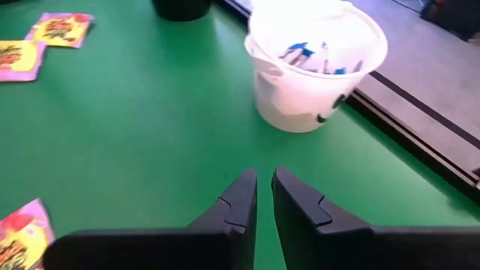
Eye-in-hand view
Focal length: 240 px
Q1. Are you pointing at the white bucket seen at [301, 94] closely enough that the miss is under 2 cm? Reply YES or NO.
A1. NO.

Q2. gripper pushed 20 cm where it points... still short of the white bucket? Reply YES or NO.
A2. NO.

